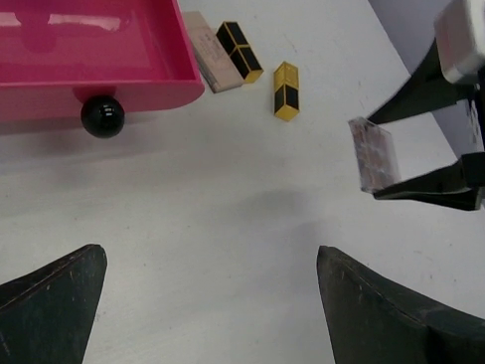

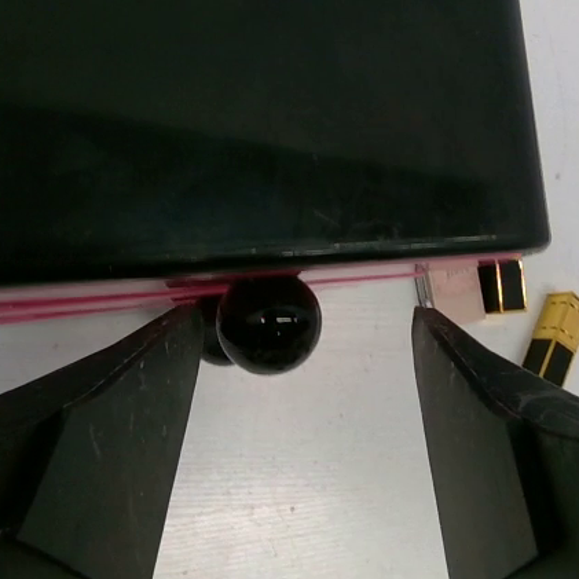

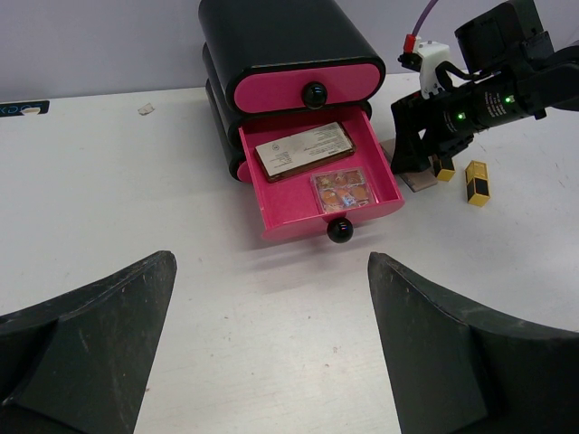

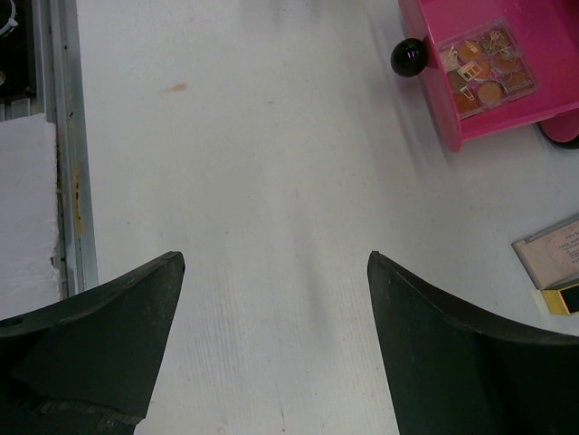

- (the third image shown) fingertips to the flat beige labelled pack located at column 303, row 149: 0.324 meters
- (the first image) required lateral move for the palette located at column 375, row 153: right
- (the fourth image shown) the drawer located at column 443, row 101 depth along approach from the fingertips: 0.175 meters
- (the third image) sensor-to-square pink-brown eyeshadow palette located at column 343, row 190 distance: 0.444 meters
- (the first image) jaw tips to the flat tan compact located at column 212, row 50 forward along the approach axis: 0.348 meters
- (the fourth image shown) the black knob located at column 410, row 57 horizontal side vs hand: right
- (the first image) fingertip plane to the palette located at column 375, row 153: 0.180 meters
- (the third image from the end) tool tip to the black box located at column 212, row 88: 0.064 meters
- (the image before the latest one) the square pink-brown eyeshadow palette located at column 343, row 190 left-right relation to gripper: right
